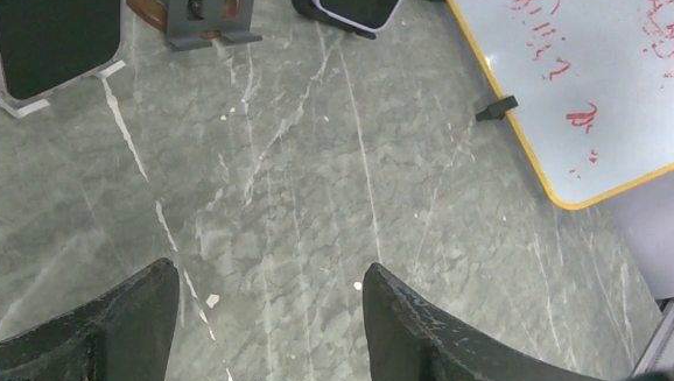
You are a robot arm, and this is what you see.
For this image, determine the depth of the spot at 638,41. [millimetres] 534 mm
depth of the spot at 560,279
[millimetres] 537 mm
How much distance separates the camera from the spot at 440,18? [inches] 23.1 in
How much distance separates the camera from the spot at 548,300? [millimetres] 507 mm
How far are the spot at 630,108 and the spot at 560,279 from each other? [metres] 0.183 m
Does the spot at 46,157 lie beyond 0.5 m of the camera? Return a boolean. false
